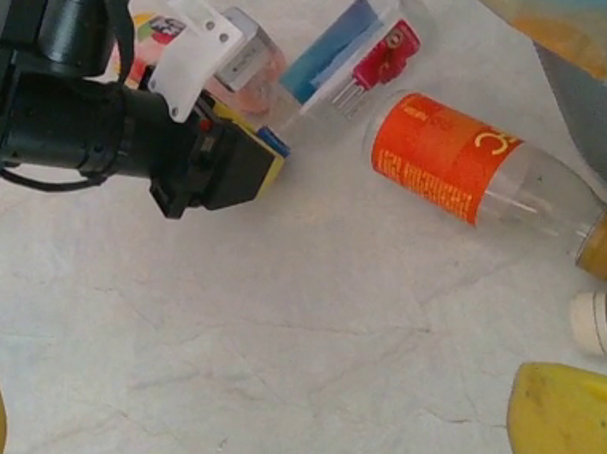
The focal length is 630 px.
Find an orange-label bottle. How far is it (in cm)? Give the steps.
Pixel: (437, 152)
Edges: (383, 119), (490, 179)
Span in pixels = √((490 - 383)² + (179 - 119)²) = 123 px
True span ≈ 7.4 cm
Distance = focal length · true span / span in pixels = 630 · 7.4 / 123 = 37.9 cm
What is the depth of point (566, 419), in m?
0.08
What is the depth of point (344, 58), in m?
0.45
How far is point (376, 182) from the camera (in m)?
0.44
